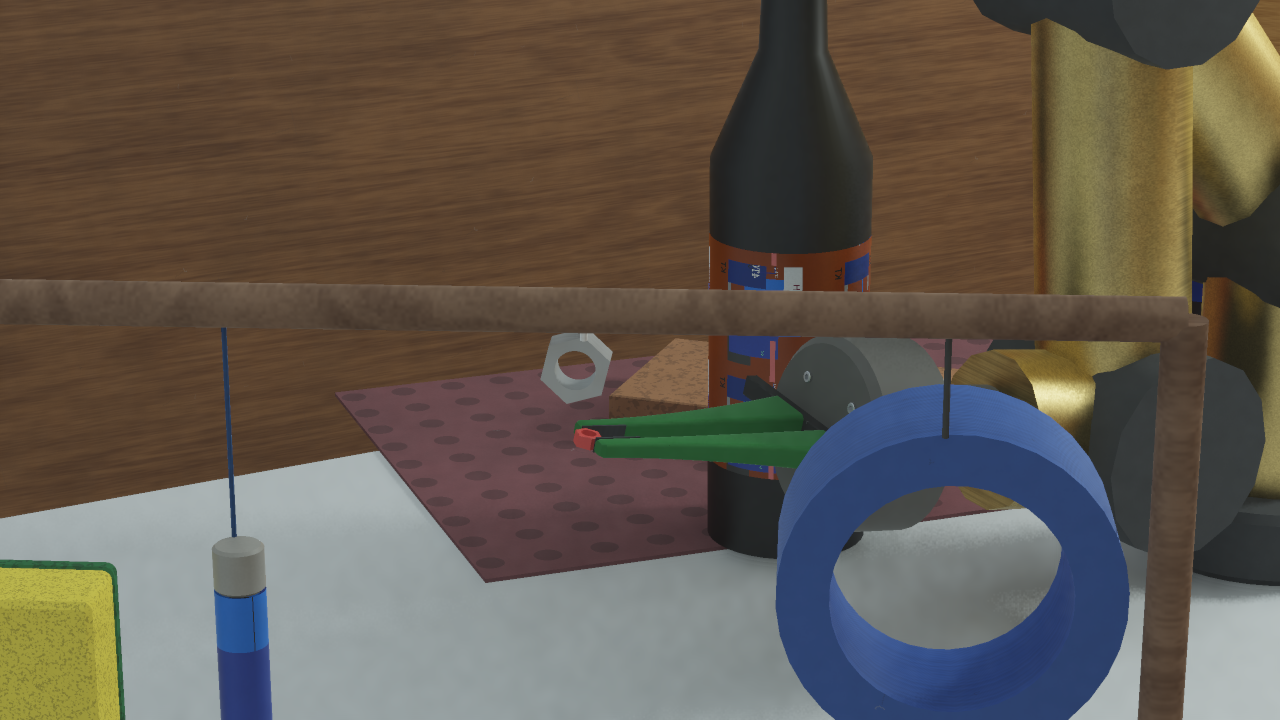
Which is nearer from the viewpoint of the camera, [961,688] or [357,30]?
[961,688]

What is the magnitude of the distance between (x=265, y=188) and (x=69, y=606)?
2.995 feet

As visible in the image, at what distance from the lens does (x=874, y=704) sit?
86.5 centimetres

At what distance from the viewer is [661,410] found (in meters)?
1.442

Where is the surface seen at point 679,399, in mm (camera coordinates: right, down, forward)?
(21, 21, 1442)

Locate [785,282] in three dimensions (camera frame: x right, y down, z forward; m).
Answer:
(0.067, -0.035, 1.258)

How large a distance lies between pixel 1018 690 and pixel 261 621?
238mm

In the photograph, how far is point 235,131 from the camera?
1739 mm

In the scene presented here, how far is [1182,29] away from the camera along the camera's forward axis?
3.745 ft

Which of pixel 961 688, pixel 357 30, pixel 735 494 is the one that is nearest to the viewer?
pixel 961 688

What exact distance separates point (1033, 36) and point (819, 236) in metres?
0.140

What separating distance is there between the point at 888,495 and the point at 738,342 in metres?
0.437

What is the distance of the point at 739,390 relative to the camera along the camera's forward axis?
1283 millimetres

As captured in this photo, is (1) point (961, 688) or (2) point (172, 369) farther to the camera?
(2) point (172, 369)

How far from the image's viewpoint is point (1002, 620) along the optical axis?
1.236 metres

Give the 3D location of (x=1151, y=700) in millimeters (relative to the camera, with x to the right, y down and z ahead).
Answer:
(159, 106, 853)

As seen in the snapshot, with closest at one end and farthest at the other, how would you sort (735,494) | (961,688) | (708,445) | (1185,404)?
(1185,404)
(961,688)
(708,445)
(735,494)

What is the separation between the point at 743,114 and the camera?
1.256 m

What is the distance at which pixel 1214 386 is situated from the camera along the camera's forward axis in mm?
1190

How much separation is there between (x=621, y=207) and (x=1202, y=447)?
0.755 metres

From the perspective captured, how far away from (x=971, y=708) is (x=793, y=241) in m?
0.421

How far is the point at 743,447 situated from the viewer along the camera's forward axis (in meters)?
1.107
